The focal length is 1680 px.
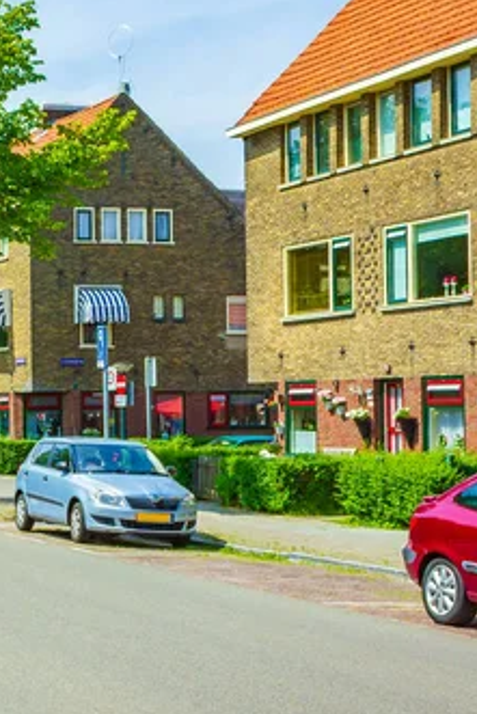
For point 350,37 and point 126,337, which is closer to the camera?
point 350,37

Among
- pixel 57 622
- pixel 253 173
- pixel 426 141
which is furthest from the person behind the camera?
pixel 253 173

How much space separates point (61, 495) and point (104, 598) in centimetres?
802

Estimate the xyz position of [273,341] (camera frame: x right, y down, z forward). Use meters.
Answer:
(0.75, -0.33, 36.73)

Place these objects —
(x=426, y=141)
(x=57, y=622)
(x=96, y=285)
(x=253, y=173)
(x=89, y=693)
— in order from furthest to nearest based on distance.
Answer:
1. (x=96, y=285)
2. (x=253, y=173)
3. (x=426, y=141)
4. (x=57, y=622)
5. (x=89, y=693)

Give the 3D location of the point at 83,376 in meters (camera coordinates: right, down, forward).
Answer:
(-4.94, 0.62, 53.35)

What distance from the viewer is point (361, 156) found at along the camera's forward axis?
33396mm

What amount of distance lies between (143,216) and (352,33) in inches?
862

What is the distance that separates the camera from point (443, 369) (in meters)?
30.5

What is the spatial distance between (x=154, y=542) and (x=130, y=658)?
39.9 ft

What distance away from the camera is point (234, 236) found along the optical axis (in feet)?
188

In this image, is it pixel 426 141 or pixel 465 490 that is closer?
pixel 465 490

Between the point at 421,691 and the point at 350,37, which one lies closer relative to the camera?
the point at 421,691

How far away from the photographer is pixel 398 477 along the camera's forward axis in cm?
2361

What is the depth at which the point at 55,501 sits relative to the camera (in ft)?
79.1

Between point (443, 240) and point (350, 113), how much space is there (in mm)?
4412

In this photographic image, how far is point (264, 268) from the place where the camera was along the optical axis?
37.1m

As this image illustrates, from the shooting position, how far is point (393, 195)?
32.1 meters

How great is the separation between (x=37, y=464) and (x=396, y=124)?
10942mm

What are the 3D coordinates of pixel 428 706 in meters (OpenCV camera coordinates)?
(1.11, 2.05, 9.87)

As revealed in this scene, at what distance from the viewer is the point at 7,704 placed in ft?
32.2

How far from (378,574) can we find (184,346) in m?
37.9

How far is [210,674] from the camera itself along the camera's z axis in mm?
11057
